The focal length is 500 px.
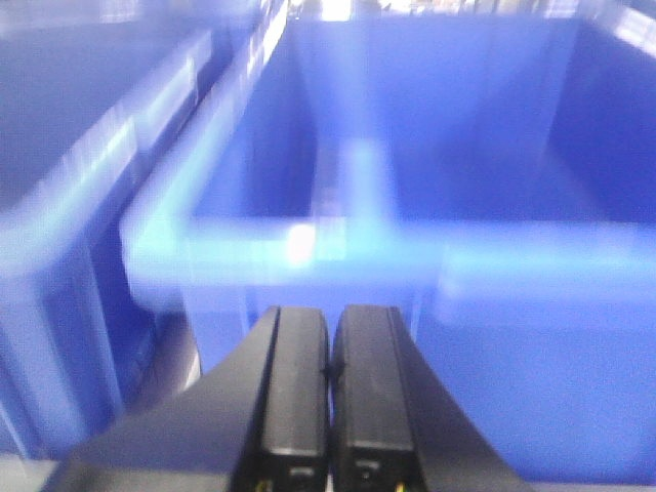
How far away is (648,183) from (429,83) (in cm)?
25.1

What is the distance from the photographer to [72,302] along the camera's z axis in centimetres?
22.4

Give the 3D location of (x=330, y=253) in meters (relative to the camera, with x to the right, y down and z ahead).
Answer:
(0.006, 0.011, 0.176)

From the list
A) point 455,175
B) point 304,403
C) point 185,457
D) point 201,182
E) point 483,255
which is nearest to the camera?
point 185,457

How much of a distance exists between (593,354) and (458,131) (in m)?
0.451

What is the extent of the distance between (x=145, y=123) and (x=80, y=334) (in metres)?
0.136

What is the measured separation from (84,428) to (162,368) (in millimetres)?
73

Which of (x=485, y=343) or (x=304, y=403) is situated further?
(x=485, y=343)

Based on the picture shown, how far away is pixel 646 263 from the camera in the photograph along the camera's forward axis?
177 millimetres

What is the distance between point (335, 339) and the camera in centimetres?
10.3

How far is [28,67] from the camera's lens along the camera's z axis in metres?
0.509

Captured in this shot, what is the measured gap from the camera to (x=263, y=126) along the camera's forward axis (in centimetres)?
38.2

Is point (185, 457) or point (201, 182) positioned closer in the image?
point (185, 457)

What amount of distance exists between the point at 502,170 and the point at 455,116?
8.8 centimetres

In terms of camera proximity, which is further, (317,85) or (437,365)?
(317,85)

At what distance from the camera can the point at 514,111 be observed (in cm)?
59.5

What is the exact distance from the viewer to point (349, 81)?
0.591 m

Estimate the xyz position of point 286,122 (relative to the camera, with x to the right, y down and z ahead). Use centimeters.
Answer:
(-2.5, -9.6, 48.1)

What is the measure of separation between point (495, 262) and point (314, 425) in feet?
0.372

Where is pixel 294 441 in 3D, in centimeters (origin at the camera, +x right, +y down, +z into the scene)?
(-0.3, 3.2, 7.6)

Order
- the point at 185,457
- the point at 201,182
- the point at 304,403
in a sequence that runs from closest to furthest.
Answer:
1. the point at 185,457
2. the point at 304,403
3. the point at 201,182

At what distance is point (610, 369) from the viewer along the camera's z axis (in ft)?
0.662

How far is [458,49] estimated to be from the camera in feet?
1.846
